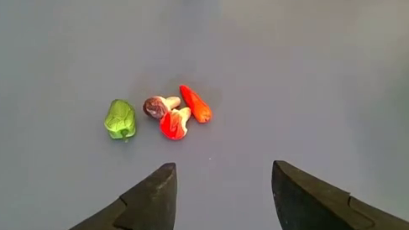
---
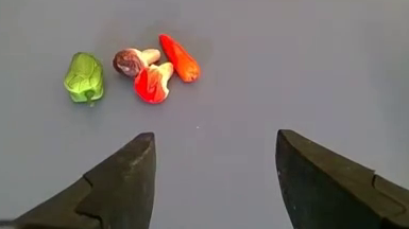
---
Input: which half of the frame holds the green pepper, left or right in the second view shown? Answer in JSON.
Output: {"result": "left"}
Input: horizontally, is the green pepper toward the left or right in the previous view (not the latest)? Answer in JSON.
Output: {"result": "left"}
